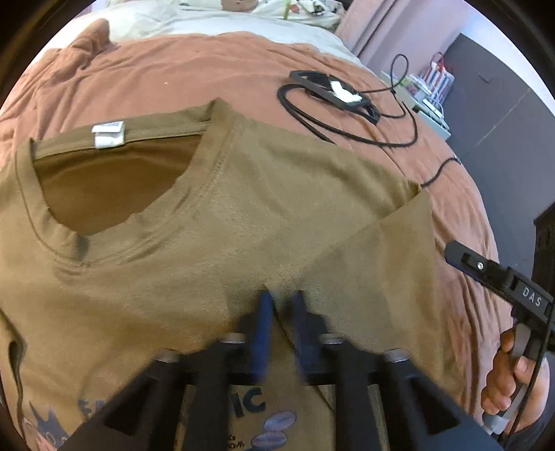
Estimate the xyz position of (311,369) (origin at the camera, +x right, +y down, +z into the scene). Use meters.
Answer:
(0.012, 0.050, 0.063)

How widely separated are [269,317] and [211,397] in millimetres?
49

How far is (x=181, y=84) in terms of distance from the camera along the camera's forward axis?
153 millimetres

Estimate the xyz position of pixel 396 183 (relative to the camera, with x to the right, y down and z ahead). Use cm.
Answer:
(11.1, -4.1, 17.6)

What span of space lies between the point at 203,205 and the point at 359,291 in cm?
10.8

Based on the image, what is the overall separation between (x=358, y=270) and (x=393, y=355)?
0.073 meters

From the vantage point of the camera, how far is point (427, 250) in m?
0.149

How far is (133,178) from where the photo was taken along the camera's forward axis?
110 mm

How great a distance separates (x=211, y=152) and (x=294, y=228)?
7.3 centimetres

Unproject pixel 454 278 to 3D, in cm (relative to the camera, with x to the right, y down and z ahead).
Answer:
(18.3, 5.0, 16.1)

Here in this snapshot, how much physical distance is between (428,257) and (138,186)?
0.219 m

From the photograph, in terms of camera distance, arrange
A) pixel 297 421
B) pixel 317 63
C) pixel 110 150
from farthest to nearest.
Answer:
pixel 317 63, pixel 110 150, pixel 297 421

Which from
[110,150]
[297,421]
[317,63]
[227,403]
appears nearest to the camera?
[227,403]

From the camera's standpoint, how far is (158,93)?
14.0 centimetres

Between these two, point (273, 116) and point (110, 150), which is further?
point (273, 116)

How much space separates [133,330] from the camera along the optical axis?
0.079m

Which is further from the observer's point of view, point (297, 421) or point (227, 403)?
point (297, 421)

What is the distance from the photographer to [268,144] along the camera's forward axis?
0.475 ft

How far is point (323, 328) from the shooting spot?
8.5 centimetres

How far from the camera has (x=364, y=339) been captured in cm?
11.3

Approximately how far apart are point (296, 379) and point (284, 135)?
16.2 cm

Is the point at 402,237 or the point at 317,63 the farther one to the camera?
the point at 317,63

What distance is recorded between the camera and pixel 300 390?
91 millimetres
